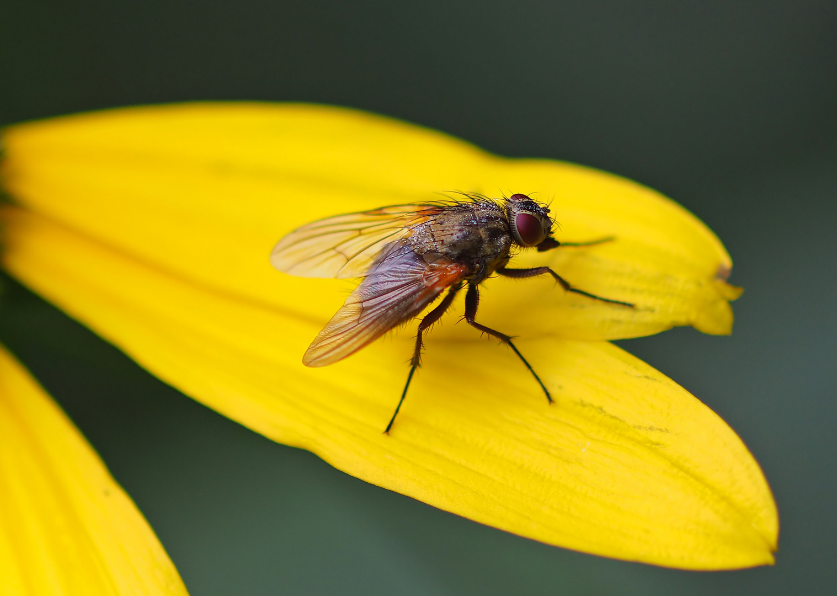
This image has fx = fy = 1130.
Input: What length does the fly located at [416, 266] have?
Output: About 1.1 centimetres
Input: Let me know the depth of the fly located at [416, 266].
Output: About 3.7 centimetres
